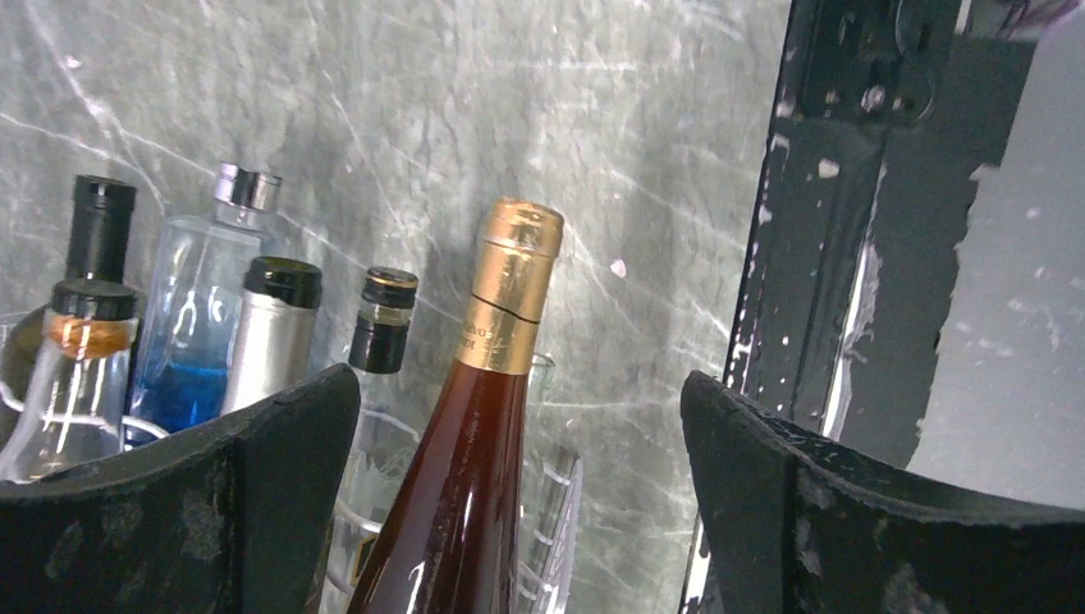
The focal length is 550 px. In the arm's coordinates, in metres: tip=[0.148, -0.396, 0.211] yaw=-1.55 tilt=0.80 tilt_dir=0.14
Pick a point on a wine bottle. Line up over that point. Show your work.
Wine bottle: pixel (509, 288)
Where the gripper would land: (573, 309)
Offset right in the picture ≈ -0.012 m
Offset up in the picture ≈ 0.021 m
Picture right, in the arm's axes = (cos(yaw), sin(yaw)) = (cos(-1.55), sin(-1.55)) = (0.021, -1.000)
Picture up, in the arm's axes = (-sin(yaw), cos(yaw)) = (1.000, 0.021)
Move = offset right * picture right + offset up * picture up = -0.012 * (0.021, -1.000) + 0.021 * (1.000, 0.021) = (0.021, 0.012) m
Target = tip + move = (0.148, -0.396) + (0.021, 0.012) = (0.169, -0.384) m
Length of the move = sqrt(0.021^2 + 0.012^2) = 0.024 m
Lined up before moving (within 0.02 m)? 0.024 >= 0.02, so no
